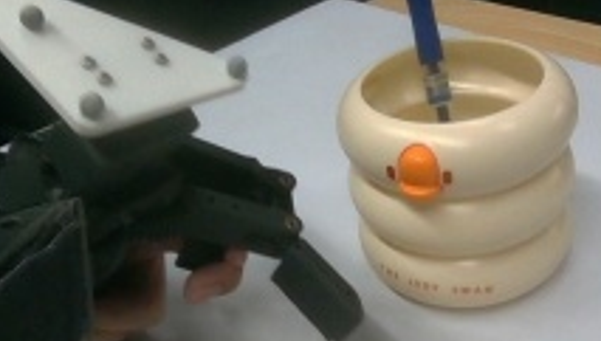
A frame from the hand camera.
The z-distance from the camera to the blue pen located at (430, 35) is 28.8 cm.
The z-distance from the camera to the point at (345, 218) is 36.0 cm.
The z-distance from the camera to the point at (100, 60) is 18.7 cm.
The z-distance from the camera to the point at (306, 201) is 38.2 cm.
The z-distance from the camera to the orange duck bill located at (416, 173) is 23.5 cm.
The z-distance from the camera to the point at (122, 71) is 18.7 cm.
